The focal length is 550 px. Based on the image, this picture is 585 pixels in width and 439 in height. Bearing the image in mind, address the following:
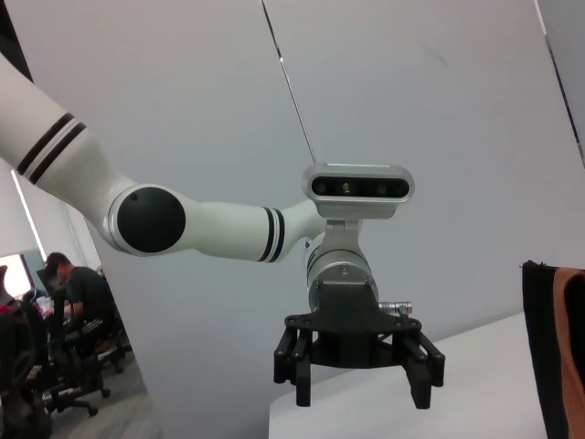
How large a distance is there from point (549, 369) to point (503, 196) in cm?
58.4

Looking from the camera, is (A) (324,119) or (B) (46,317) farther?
(B) (46,317)

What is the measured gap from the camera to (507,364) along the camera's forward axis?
752 mm

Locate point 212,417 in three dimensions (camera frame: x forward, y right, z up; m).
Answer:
(0.954, -0.148, -0.337)

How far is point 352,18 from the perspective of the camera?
90.3 centimetres

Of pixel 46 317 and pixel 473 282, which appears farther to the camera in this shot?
pixel 46 317

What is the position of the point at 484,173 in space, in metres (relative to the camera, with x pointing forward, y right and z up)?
(0.927, 0.310, 0.080)

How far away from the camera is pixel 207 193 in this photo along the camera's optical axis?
3.037 feet

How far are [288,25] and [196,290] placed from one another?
0.463 meters

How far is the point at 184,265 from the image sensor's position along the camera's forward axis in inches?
36.77

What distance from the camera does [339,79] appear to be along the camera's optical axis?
2.988 feet

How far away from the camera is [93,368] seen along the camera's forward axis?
4.754m

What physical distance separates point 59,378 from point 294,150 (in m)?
4.447

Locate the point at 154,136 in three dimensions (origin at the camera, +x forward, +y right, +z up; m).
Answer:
(0.917, -0.237, 0.139)

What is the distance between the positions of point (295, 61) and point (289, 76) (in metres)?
0.025

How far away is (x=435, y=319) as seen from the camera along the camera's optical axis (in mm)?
945

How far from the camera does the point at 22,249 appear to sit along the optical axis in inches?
206.58

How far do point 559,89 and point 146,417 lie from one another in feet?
10.759

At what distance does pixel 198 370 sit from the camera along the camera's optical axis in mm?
948

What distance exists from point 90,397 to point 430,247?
14.189 feet

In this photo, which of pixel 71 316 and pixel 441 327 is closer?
pixel 441 327
